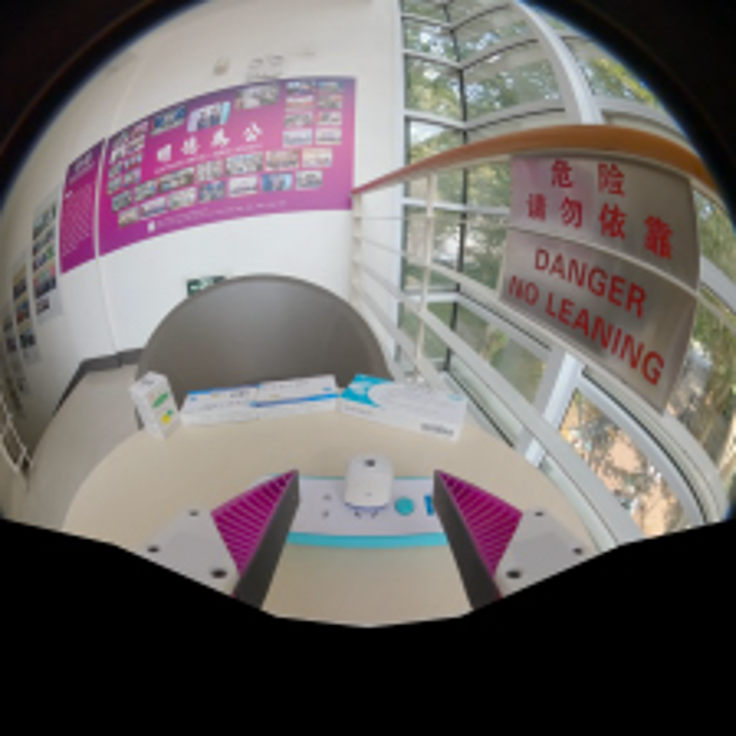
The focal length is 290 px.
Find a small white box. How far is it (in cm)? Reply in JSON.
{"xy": [422, 409], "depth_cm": 34.3}
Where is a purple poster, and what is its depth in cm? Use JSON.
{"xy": [280, 146], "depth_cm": 148.0}
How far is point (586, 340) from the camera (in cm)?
32.9
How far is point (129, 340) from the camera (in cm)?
184.2
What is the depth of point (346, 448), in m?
0.314
